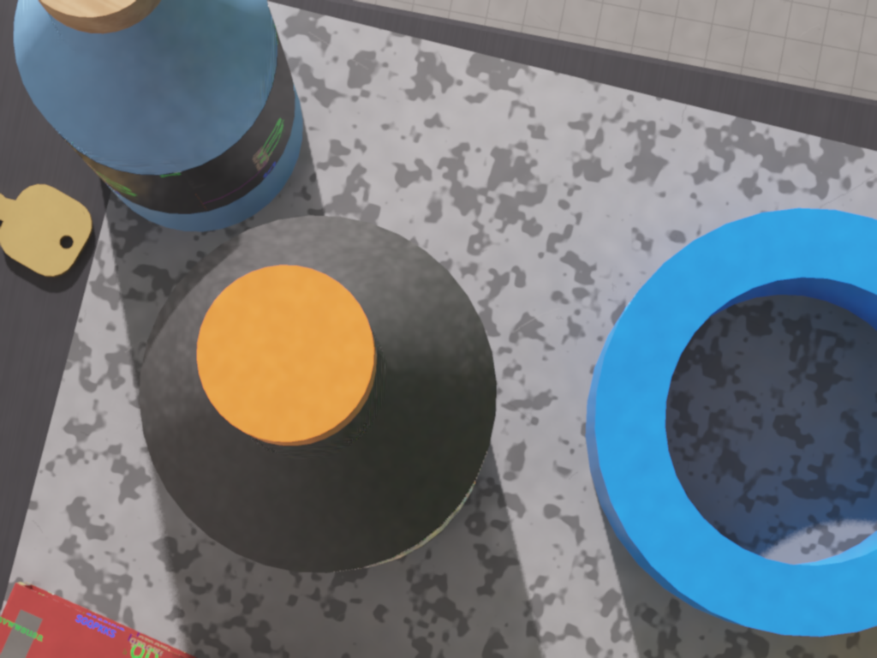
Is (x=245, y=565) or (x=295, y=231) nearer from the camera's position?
(x=295, y=231)

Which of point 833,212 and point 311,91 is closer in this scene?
point 833,212

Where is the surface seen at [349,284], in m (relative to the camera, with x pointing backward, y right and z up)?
(-0.529, -0.018, 0.009)

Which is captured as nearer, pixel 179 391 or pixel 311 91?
pixel 179 391

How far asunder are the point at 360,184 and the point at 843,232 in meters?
0.14

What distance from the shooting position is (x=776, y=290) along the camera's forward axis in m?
0.74

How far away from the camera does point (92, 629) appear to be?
28.72 inches

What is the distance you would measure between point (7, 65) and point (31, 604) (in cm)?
15.4

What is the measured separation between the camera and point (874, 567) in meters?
0.70

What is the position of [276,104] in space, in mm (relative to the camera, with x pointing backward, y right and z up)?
(-665, -40, 56)

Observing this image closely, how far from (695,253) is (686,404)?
0.200 ft

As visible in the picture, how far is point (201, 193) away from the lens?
68.4cm

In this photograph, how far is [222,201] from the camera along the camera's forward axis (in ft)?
2.33

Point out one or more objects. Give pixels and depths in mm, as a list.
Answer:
- key [44,229]: 755 mm

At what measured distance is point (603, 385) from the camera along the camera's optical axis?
2.316 ft

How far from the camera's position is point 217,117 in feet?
2.02

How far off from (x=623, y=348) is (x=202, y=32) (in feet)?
0.56

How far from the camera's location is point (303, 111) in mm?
761
